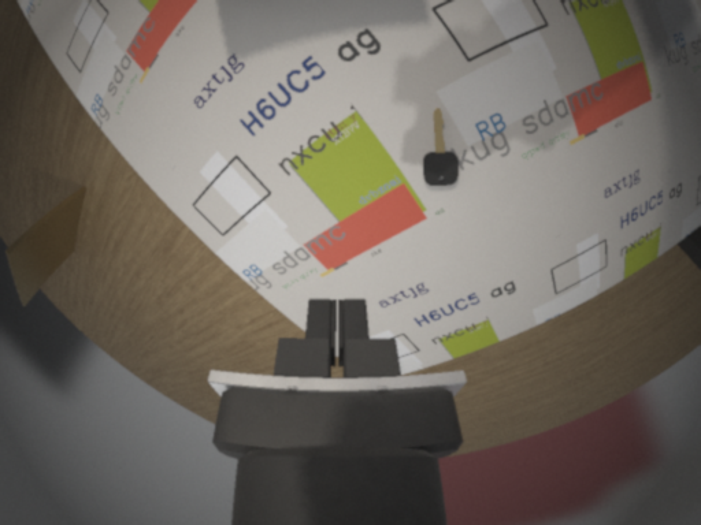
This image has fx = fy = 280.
Where is the key left-right relative to the gripper fingers, and how far? Reply in plain English. Something like 65mm right.
Are my fingertips within 200mm of the surface at x=355, y=14? Yes or no? yes
With a tolerance of 20mm, is the gripper pointed at the surface at x=356, y=264? Yes or no? no
How far must I push the gripper forward so the fingertips line up with the surface at x=356, y=264? Reply in plain English. Around 79mm to go.
What is the projected distance from the fingertips to the key along the approach direction? Reply in plain English. About 72mm, forward only.
